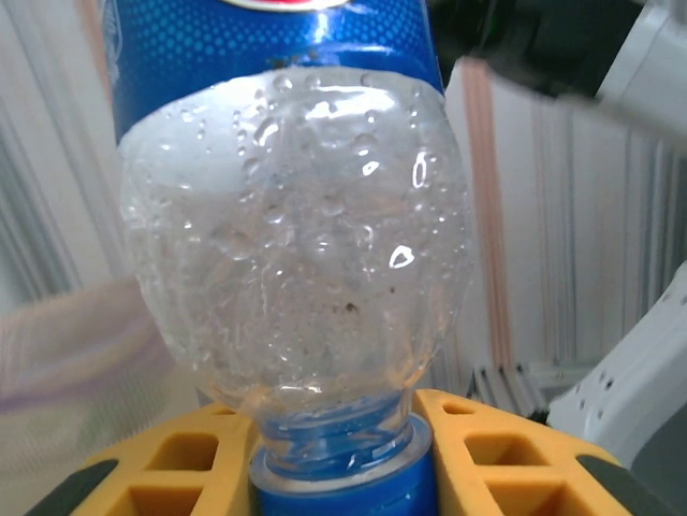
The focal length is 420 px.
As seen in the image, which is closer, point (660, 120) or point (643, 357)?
point (660, 120)

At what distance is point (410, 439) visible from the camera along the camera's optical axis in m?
0.07

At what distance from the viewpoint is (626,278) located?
0.64 m

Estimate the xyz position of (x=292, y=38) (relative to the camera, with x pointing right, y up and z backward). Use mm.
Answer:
(-7, 31, -59)

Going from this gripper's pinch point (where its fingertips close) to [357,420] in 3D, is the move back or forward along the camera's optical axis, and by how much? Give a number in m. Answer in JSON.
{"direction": "back", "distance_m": 0.030}

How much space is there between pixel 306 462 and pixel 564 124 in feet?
2.11

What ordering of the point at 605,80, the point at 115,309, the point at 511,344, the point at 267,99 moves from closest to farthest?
the point at 267,99
the point at 605,80
the point at 115,309
the point at 511,344

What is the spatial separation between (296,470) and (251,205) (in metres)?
0.04

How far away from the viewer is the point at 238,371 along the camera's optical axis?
6.4cm

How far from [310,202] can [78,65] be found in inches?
28.97

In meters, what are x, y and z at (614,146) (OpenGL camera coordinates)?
(0.386, 0.152, -0.580)

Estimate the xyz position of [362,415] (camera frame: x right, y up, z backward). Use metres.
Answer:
(0.004, -0.025, -0.064)

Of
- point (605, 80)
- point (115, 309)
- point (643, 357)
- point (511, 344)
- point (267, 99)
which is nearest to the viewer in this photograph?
point (267, 99)

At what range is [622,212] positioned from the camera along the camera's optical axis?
0.61 meters

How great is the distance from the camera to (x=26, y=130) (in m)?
0.67

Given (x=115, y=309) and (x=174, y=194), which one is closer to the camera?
(x=174, y=194)

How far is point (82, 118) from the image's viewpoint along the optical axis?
650 mm

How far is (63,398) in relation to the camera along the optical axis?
389mm

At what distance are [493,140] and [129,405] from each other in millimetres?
567

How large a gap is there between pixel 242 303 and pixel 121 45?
0.04 meters

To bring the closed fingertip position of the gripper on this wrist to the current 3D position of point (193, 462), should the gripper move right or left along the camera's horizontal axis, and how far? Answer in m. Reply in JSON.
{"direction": "left", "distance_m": 0.024}

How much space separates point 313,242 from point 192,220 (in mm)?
18

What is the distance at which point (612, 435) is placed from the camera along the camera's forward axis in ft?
1.12

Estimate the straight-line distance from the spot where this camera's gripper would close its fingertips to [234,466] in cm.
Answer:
3.6

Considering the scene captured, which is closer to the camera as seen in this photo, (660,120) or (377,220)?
(377,220)

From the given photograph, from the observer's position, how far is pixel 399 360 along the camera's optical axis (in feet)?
0.22

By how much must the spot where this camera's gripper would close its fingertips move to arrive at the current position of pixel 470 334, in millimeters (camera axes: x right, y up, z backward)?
(221, -99, -610)
